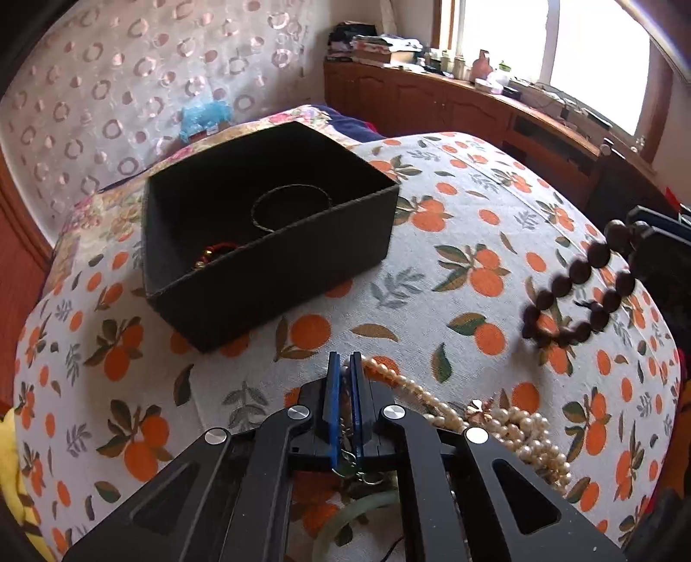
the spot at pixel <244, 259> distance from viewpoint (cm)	10.0
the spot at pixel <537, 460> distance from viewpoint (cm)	8.5
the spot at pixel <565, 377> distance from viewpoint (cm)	12.0
